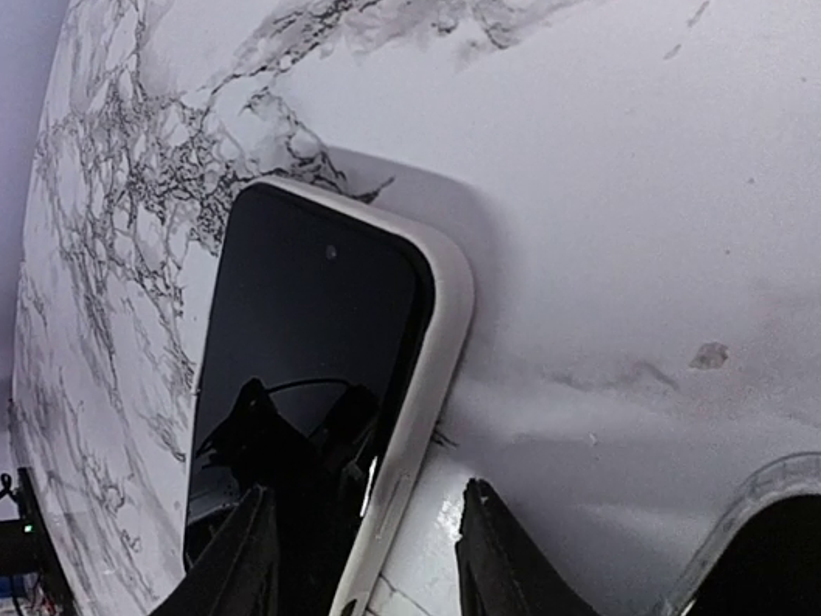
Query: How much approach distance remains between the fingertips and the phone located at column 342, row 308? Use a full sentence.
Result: Along the tool axis, the phone sits beyond the tool tip by 3.1 centimeters.
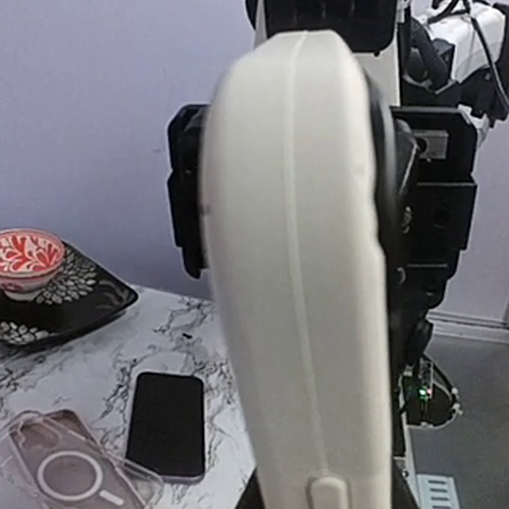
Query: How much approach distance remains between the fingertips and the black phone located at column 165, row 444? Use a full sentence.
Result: Along the tool axis, the black phone located at column 165, row 444 sits beyond the tool tip by 22.8 centimeters.
